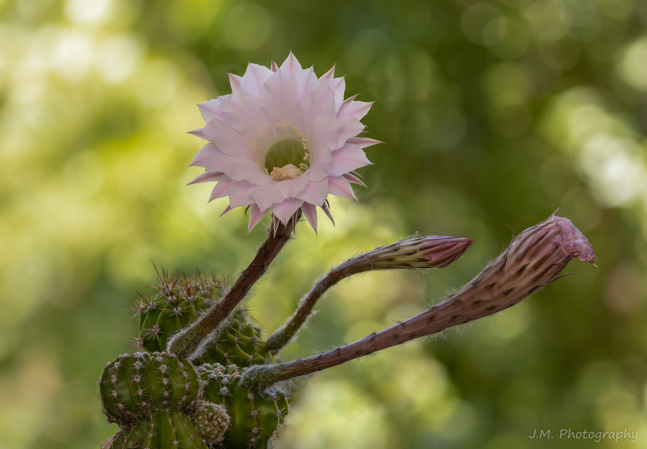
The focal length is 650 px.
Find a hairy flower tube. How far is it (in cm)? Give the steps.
Position in the image: (462, 305)
Opposite edges: (252, 388), (586, 238)
Size in the image = √((586 - 252)² + (388 - 238)²) = 366 px
Physical size ≈ 18.6 cm
Distance from the camera = focal length · physical size / size in the image = 650 · 18.6 / 366 = 33.0 cm
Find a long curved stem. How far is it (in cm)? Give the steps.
Position in the image: (369, 262)
Opposite edges: (268, 338), (470, 239)
Size in the image = √((470 - 268)² + (338 - 239)²) = 225 px
Physical size ≈ 12.0 cm
Distance from the camera = focal length · physical size / size in the image = 650 · 12.0 / 225 = 34.7 cm
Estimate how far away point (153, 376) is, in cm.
34.5
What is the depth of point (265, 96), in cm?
34.2
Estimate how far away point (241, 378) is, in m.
0.38
